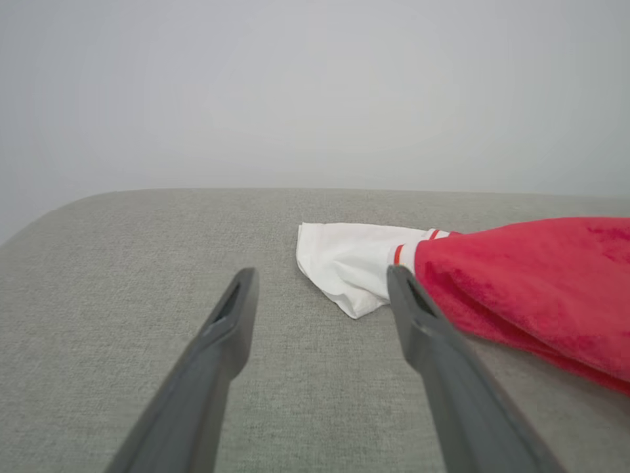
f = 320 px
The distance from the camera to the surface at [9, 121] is 440 mm.
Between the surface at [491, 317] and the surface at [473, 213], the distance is 162 mm.
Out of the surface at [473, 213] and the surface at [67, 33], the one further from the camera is the surface at [67, 33].
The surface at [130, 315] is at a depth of 233 mm.
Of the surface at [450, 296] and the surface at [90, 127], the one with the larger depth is the surface at [90, 127].
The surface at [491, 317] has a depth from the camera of 192 mm.
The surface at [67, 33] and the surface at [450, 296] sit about 522 mm from each other.
